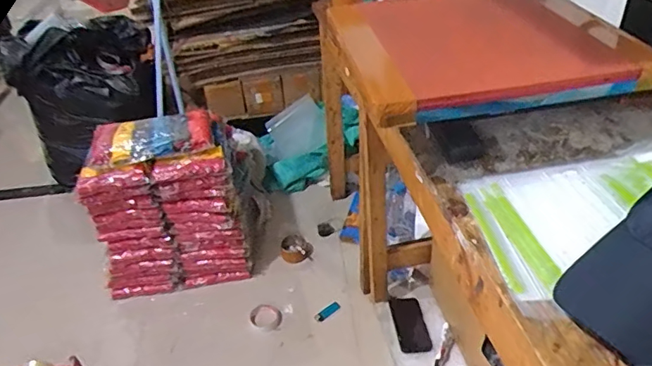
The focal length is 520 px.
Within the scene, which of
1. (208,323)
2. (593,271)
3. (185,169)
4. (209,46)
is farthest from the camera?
(209,46)

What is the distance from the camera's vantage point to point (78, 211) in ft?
5.46

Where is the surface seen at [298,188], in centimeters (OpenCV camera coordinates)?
(-9.9, 2.2, 191.5)

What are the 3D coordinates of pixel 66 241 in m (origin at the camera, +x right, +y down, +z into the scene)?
(-0.780, 0.177, 1.575)

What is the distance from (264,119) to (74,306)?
38.33 inches

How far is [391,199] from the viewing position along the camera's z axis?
57.45 inches

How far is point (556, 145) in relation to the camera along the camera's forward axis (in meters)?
0.78

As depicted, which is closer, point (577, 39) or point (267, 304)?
point (577, 39)

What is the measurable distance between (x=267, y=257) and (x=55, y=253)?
62.3 centimetres

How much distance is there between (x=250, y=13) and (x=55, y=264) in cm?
101.1

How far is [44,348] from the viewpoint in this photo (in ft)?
4.67

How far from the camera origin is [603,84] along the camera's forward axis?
0.65m

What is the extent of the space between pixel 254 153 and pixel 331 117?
0.903 feet

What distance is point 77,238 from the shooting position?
158.9cm

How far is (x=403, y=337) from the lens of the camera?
1365mm

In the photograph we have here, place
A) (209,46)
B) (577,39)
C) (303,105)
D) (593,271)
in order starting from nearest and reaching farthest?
1. (593,271)
2. (577,39)
3. (209,46)
4. (303,105)

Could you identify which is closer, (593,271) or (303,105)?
(593,271)

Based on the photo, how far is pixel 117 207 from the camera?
4.453ft

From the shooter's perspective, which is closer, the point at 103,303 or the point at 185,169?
the point at 185,169

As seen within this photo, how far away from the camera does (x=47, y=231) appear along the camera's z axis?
62.72 inches

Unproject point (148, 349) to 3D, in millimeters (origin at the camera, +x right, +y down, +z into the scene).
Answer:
(-477, 449, 1412)

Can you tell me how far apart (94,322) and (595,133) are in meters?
1.32

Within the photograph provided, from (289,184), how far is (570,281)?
1.41m
